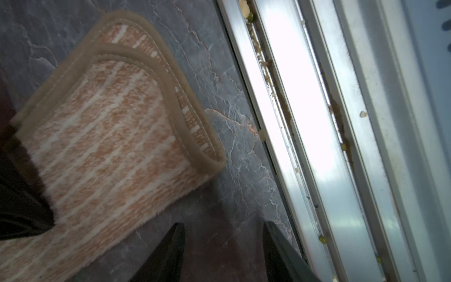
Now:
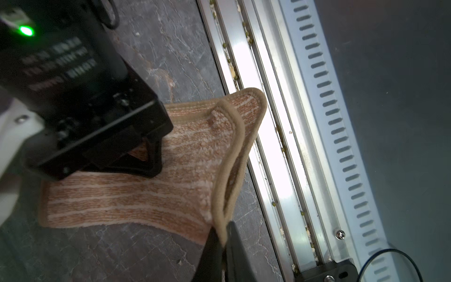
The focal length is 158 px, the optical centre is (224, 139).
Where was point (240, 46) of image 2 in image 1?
out of view
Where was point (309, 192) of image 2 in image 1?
[400, 230]
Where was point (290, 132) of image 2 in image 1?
[363, 113]
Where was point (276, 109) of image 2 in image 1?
[334, 70]
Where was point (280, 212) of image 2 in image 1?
[337, 257]
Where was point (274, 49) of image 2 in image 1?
out of view
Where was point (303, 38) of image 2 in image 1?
out of view
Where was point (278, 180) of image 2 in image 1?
[335, 204]
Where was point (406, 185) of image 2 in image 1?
out of view
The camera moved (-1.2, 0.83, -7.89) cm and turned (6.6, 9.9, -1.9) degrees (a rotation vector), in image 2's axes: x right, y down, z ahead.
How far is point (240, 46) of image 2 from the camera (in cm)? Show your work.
Match in image 1: out of view, so can't triangulate
Depth ≈ 18.6 cm
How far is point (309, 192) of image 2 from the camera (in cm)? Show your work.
Match in image 1: (400, 230)
Lens distortion: small, but non-square pixels can throw off triangulation
Depth ≈ 18.8 cm
